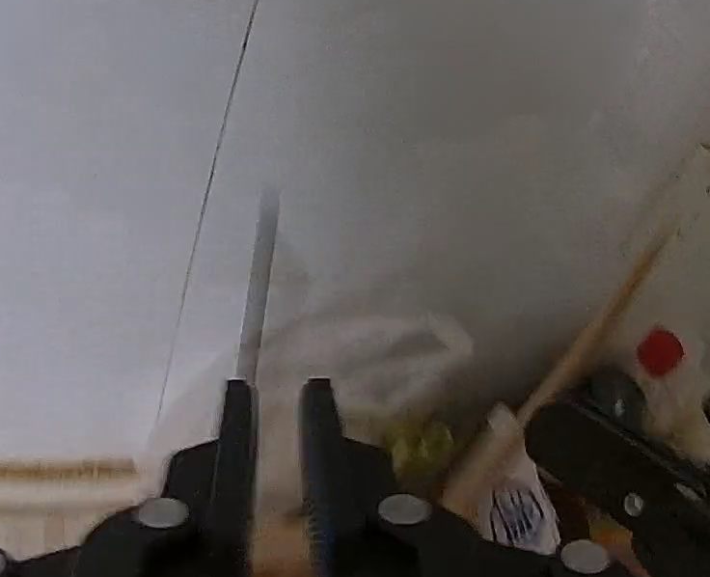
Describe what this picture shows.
A blurry view past black gripper fingers shows a pale, plain surface with a thin dark line, a whitish plastic-looking item, a long wooden stick and some clutter at the lower right, including something red.
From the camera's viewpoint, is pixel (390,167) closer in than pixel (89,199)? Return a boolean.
False
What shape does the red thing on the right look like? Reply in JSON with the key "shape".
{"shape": "round"}
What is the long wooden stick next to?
The long wooden stick is next to a white item with dark markings on it.
